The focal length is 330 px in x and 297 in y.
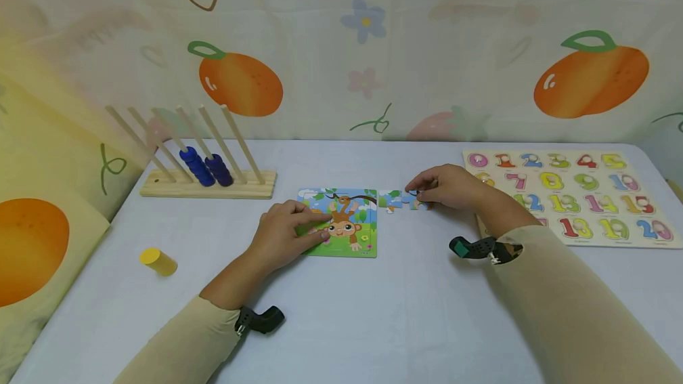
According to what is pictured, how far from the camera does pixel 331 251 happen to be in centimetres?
54.7

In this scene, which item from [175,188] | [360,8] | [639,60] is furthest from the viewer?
[175,188]

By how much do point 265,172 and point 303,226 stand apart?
161 millimetres

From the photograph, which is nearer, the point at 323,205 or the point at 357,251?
the point at 357,251

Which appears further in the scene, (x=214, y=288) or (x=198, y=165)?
(x=198, y=165)

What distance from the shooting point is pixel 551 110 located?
1.998 feet

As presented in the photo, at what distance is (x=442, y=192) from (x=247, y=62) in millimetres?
403

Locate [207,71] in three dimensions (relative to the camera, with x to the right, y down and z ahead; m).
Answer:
(-0.245, -0.244, 0.580)

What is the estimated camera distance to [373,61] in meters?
0.53

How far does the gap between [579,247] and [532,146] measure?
0.794ft

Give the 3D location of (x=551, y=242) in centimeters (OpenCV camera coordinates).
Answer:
(24.9, 6.7, 39.7)

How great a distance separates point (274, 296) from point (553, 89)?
60.9 cm

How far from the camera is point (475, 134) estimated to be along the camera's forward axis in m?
0.68

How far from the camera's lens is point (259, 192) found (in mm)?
624

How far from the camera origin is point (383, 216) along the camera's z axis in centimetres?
58.2

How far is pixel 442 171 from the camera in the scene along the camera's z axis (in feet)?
1.79

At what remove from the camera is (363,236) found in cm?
55.9

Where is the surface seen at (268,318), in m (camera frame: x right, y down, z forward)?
(-0.101, 0.193, 0.463)

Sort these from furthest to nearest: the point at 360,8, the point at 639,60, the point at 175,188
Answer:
1. the point at 175,188
2. the point at 639,60
3. the point at 360,8

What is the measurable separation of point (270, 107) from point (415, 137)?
313 millimetres

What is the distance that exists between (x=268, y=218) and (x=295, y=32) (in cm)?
32.9

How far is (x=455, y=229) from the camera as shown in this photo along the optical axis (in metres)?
0.57

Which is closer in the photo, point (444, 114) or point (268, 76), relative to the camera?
point (268, 76)
